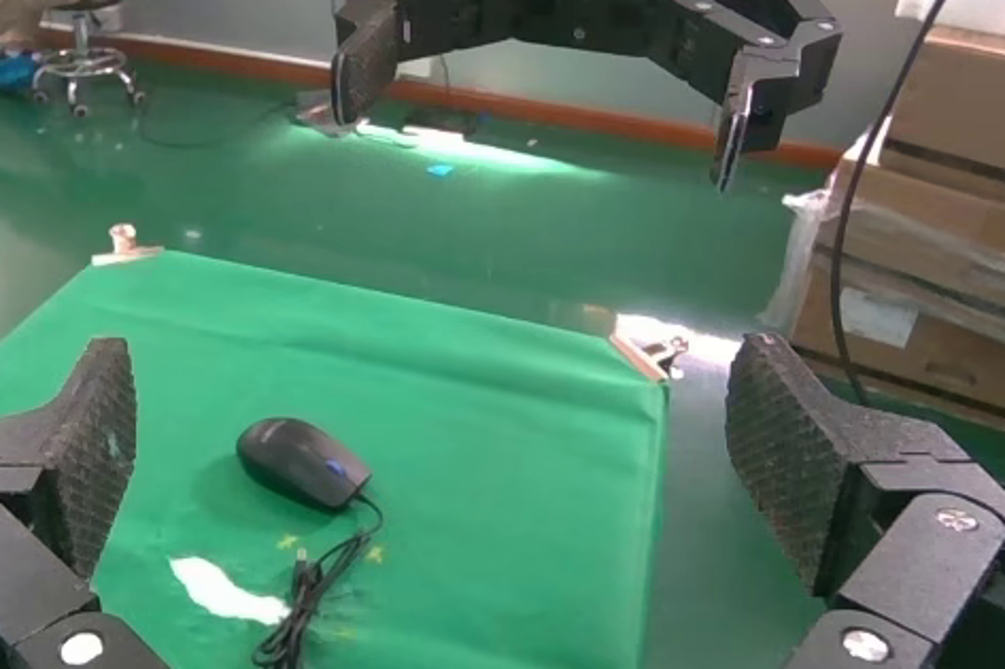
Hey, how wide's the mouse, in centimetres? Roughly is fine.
6 centimetres
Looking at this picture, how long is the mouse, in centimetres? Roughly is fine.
10 centimetres
